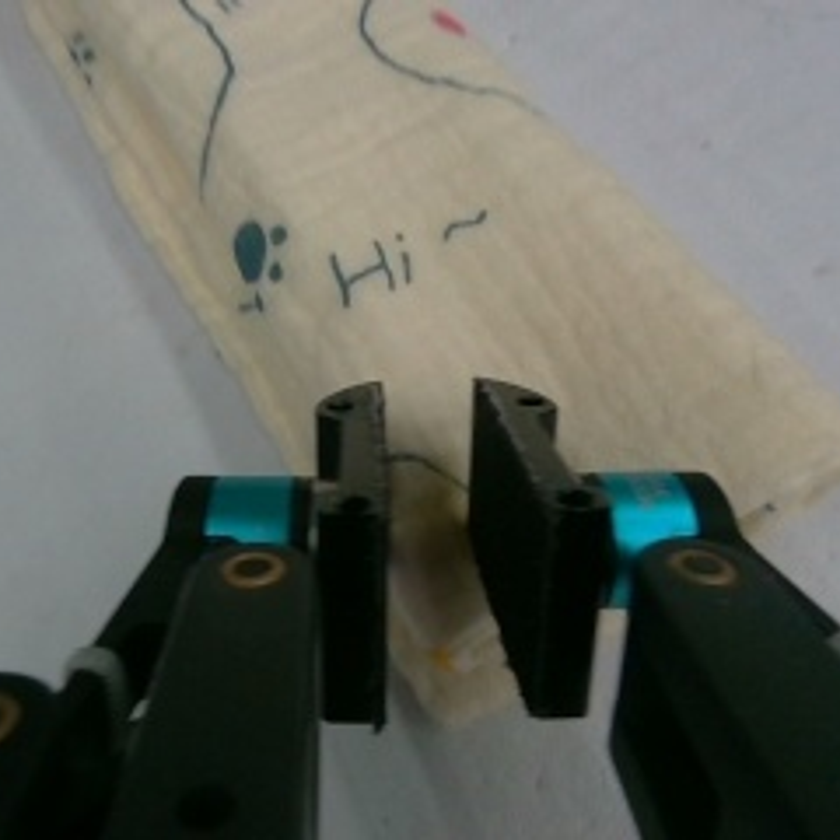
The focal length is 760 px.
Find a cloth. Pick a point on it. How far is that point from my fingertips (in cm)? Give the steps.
Where the fingertips would meet: pixel (409, 463), depth: about 11.2 cm
Cloth: pixel (449, 211), depth: about 13.7 cm
Forward = object depth - fingertip depth = 13.7 - 11.2 = 2.5 cm
Right of the fingertips: about 0.9 cm
Down from the fingertips: about -4.4 cm
Straight-line distance = sqrt(forward^2 + right^2 + down^2) = sqrt(2.5^2 + 0.9^2 + (-4.4)^2) = 5.1 cm
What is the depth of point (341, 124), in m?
0.154
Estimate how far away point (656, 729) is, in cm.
6.4
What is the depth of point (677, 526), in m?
0.076
